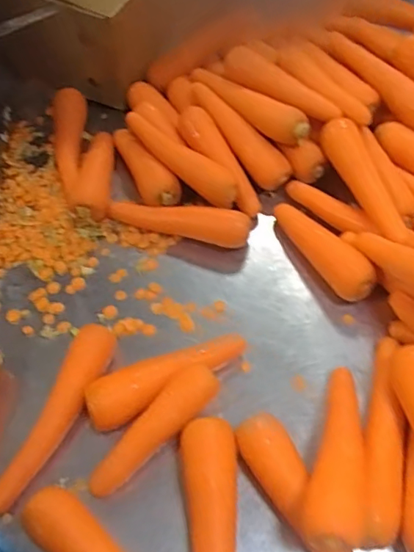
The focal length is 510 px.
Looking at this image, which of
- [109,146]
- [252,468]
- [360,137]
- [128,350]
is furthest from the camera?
[109,146]

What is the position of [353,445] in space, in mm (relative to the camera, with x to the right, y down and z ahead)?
(131, 152, 463)

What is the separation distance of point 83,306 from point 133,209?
0.143 metres

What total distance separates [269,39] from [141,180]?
0.310m

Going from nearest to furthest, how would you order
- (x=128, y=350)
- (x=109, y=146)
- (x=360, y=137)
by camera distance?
(x=128, y=350) < (x=360, y=137) < (x=109, y=146)

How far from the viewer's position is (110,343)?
545mm

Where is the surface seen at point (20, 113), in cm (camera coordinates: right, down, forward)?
(-29.7, -25.9, 81.4)

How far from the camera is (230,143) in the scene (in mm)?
695

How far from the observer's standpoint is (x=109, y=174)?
73.6 centimetres

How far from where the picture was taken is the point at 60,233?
671 millimetres

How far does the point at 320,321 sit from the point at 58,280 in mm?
322

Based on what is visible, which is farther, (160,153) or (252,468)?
(160,153)

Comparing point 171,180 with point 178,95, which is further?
point 178,95

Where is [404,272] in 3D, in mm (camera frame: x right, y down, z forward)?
(212, -4, 552)

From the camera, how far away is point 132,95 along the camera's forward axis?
749 millimetres

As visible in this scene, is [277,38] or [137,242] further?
[277,38]

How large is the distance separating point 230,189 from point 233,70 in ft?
0.681

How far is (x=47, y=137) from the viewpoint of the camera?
77.5 centimetres

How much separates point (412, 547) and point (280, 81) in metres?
0.575

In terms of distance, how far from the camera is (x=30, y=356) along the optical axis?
0.587m

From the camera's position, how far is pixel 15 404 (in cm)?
55.8

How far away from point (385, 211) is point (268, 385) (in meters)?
0.247

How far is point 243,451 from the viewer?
0.481 meters
